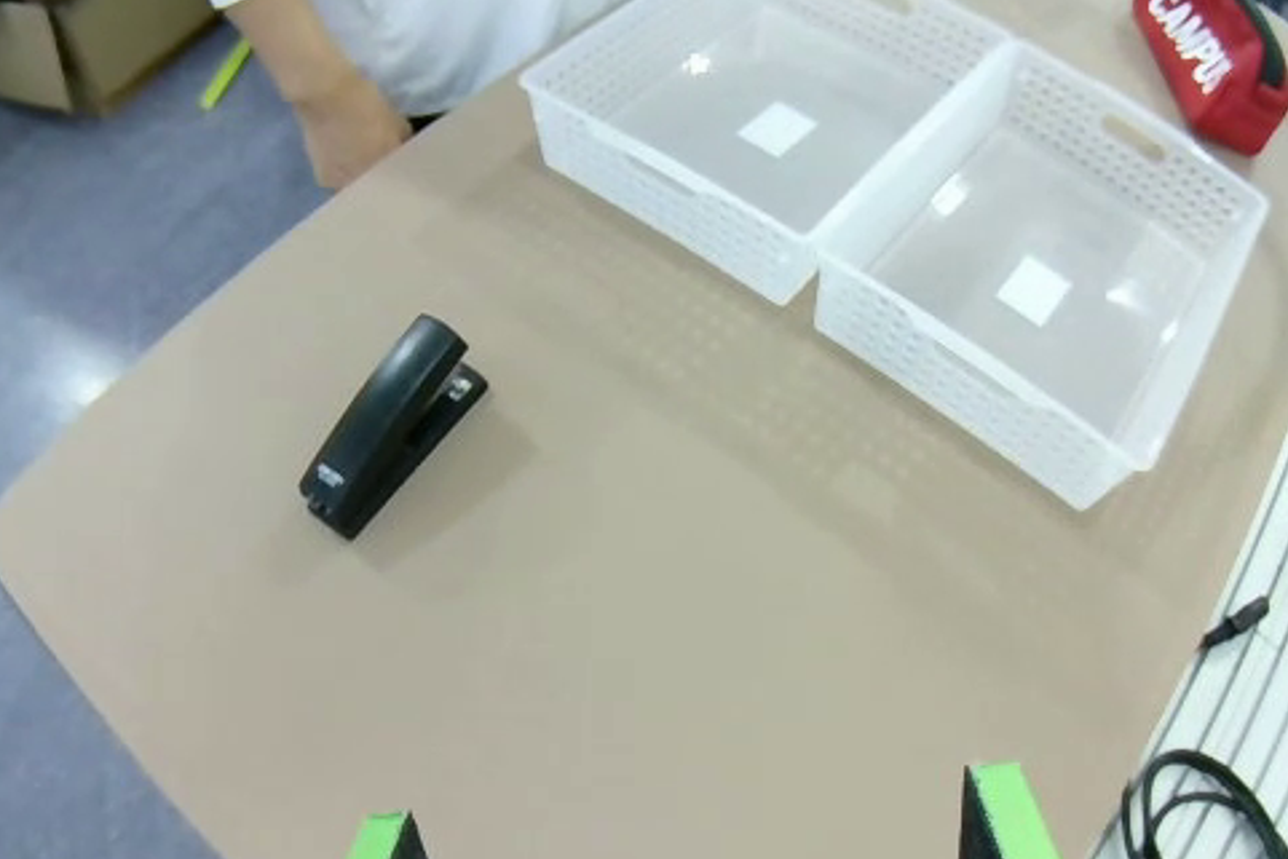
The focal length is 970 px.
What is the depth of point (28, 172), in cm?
192.0
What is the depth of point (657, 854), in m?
0.441
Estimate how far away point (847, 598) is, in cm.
49.2
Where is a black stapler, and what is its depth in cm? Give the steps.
Pixel: (421, 389)
Endpoints: (310, 511), (462, 342)
Size in pixels = sqrt((462 - 310)^2 + (511 - 342)^2) = 227 px
Physical size: about 11.7 cm
Depth = focal length * physical size / size in pixels = 970 * 11.7 / 227 = 50.0 cm
